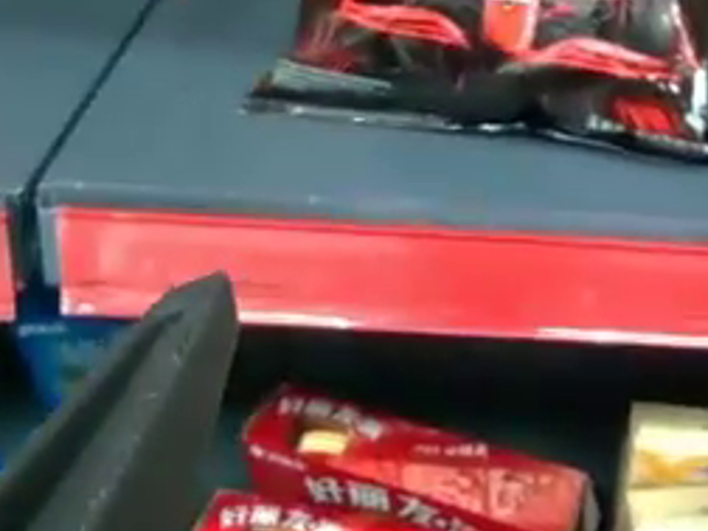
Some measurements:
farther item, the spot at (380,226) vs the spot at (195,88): The spot at (195,88)
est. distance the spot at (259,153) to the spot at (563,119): 12.7cm
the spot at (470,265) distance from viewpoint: 36.7cm
